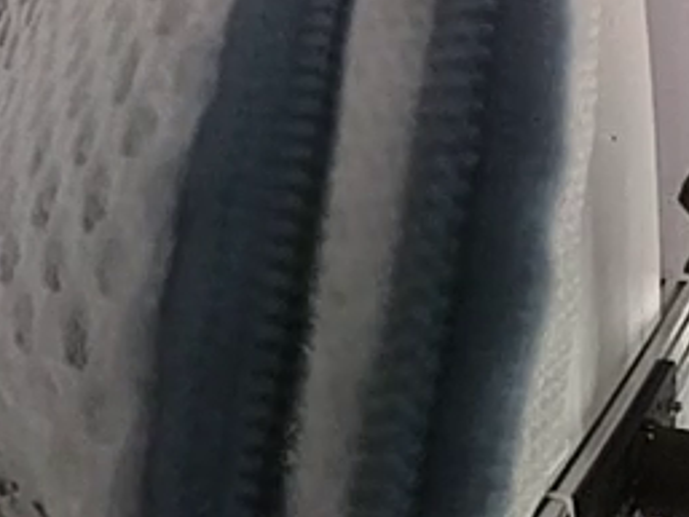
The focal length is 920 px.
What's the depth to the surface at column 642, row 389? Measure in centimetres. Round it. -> Relative to the camera, the surface at column 642, row 389 sits at a depth of 60 centimetres.
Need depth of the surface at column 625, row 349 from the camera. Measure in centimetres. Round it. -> The z-distance from the camera to the surface at column 625, row 349 is 61 centimetres.
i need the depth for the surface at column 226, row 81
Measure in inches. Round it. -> Measured from the camera, the surface at column 226, row 81 is 3 inches away.
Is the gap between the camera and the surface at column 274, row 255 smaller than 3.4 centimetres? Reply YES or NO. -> NO.
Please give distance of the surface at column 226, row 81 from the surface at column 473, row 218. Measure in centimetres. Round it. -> Taking depth into account, the surface at column 226, row 81 and the surface at column 473, row 218 are 2 centimetres apart.
